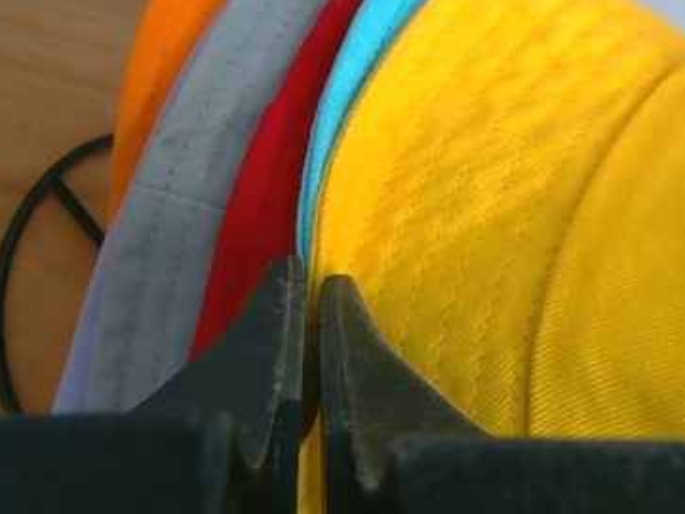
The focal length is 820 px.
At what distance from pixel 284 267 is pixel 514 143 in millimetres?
51

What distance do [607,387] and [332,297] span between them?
1.90 inches

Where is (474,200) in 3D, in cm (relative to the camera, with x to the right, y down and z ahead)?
(2.4, -1.0, 15.1)

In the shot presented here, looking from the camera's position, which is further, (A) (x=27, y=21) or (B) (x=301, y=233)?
(A) (x=27, y=21)

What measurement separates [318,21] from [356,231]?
0.040m

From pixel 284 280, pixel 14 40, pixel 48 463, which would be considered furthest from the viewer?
pixel 14 40

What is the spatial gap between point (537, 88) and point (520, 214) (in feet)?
0.085

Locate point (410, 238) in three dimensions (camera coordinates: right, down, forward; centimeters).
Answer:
(1.2, -0.3, 14.9)

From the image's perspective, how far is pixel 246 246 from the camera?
14.0 centimetres

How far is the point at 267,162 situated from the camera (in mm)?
144

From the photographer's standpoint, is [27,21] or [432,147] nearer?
[432,147]

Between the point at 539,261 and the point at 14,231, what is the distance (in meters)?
0.190

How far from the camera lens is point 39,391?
0.276 meters

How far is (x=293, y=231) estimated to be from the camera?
141 mm

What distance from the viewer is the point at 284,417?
84 millimetres

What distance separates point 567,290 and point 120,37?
0.228 m

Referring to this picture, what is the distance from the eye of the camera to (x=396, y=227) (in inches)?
5.89

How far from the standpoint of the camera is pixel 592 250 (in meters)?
0.146

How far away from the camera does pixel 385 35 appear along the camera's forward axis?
0.151m

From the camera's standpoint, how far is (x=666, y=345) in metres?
0.136

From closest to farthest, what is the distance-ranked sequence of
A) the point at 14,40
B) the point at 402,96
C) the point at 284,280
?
the point at 284,280
the point at 402,96
the point at 14,40

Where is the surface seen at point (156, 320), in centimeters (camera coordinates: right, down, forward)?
(-3.1, 1.1, 13.9)

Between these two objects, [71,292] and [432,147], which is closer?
[432,147]
